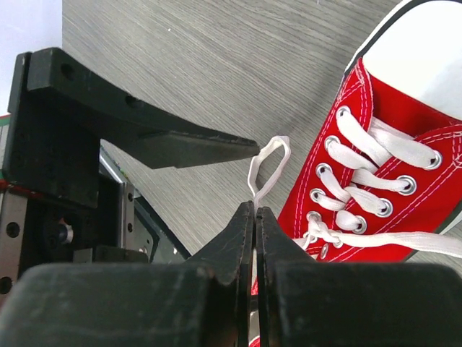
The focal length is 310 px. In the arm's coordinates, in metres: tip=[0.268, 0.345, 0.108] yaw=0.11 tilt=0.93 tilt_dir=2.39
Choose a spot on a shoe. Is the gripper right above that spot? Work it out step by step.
Shoe: at (424, 130)
Spot straight below the gripper: (305, 191)
Offset right in the picture: about 0.058 m
Offset up in the picture: about 0.038 m
Picture right, in the arm's axes = (cos(yaw), sin(yaw)) = (cos(0.11), sin(0.11)) = (0.994, 0.110)
Picture up, in the arm's axes = (-sin(yaw), cos(yaw)) = (-0.110, 0.994)
Move = offset right * picture right + offset up * picture up = 0.058 * (0.994, 0.110) + 0.038 * (-0.110, 0.994) = (0.053, 0.044) m
New position = tip + move = (0.268, 0.345) + (0.053, 0.044) = (0.321, 0.389) m
Length of the move = sqrt(0.053^2 + 0.044^2) = 0.069 m
Lined up (within 0.02 m)? 0.069 >= 0.02, so no
